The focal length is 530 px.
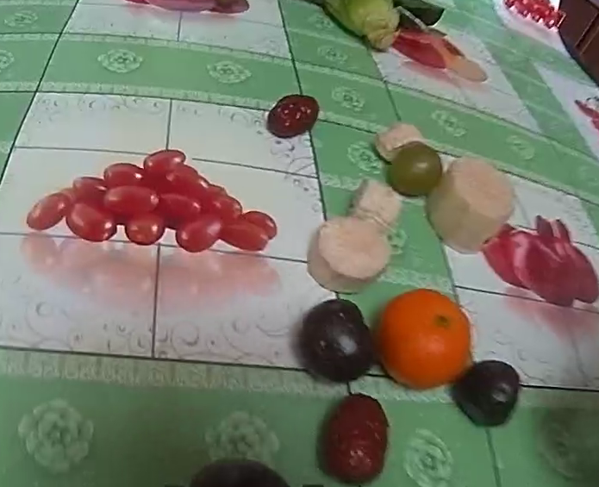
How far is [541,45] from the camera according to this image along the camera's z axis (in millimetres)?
507

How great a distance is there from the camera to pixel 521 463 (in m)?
0.179

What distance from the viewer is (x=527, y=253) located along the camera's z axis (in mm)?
259

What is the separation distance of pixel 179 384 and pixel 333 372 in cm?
4.9

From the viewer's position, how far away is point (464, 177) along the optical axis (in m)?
0.232

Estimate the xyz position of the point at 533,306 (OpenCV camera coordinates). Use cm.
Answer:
(11.2, 2.5, 23.5)

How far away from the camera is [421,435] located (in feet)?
0.570

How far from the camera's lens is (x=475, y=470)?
17.1 centimetres

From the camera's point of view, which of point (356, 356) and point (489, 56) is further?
point (489, 56)

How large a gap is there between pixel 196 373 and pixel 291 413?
0.033 m

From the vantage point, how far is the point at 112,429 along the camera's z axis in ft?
0.467

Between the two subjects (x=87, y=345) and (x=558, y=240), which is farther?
(x=558, y=240)

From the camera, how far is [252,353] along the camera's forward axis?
173mm

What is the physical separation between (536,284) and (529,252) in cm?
2.0

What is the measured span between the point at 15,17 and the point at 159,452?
275 millimetres

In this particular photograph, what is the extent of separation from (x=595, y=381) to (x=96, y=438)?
0.219 meters

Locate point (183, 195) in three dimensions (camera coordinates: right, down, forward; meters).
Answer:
(-0.046, -0.020, 0.208)

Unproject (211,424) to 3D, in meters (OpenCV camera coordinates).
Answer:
(-0.027, 0.055, 0.153)

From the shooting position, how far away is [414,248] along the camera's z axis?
0.757 feet

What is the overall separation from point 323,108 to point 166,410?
18.5cm

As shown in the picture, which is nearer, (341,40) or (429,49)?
(341,40)

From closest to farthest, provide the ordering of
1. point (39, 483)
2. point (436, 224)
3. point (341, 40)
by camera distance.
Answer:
point (39, 483)
point (436, 224)
point (341, 40)

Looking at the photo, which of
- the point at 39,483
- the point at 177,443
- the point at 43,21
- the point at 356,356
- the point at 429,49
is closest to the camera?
the point at 39,483
